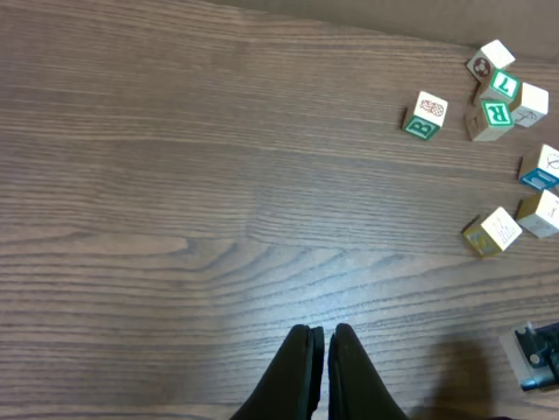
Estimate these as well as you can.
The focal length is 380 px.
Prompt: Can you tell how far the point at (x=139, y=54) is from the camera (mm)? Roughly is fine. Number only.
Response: 368

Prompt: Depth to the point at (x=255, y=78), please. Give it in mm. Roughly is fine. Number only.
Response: 374

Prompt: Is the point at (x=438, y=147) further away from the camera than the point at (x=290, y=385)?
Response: Yes.

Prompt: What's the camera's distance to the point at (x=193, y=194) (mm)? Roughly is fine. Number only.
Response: 328

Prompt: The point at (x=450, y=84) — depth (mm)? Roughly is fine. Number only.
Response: 402

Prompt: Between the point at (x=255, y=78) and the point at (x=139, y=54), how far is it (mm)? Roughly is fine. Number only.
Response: 110

